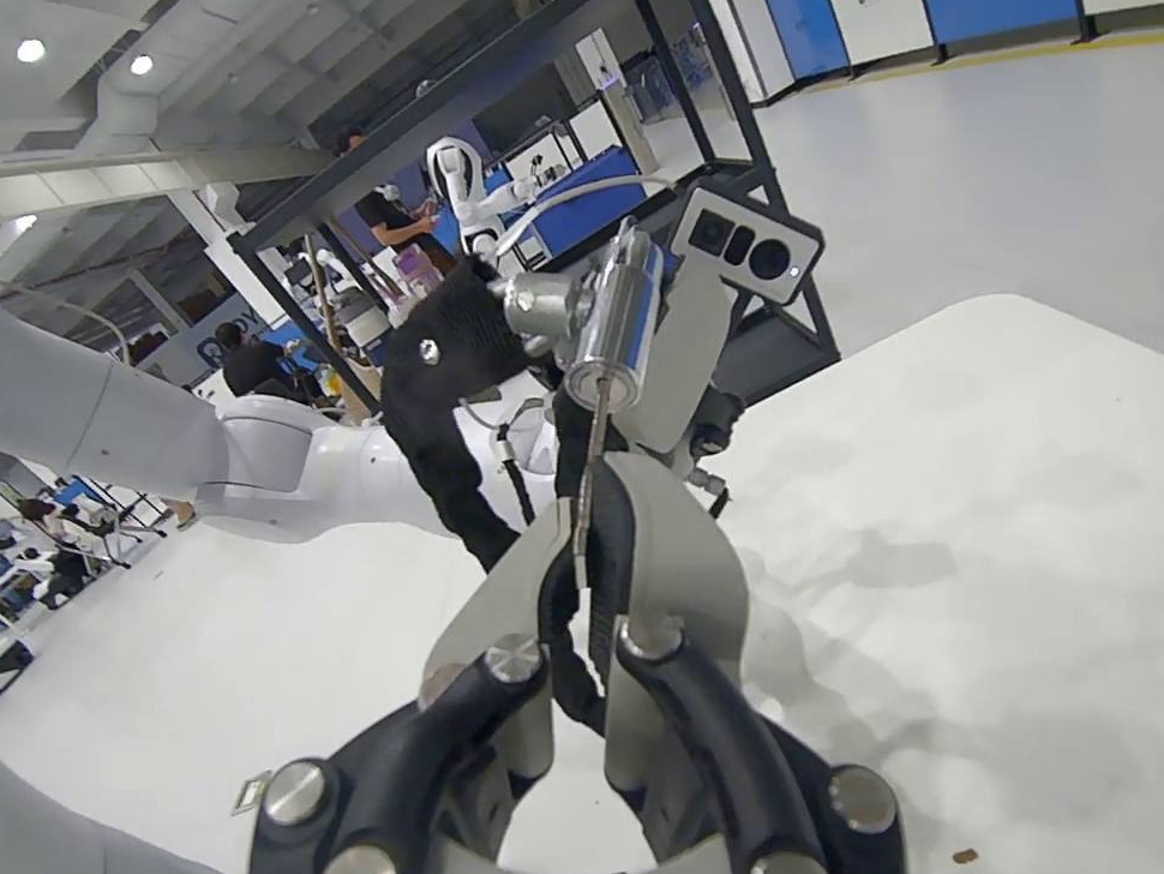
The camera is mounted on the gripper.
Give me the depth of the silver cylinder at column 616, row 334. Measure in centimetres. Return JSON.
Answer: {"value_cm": 12.6}
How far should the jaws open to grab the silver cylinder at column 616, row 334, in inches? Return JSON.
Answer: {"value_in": 0.6}
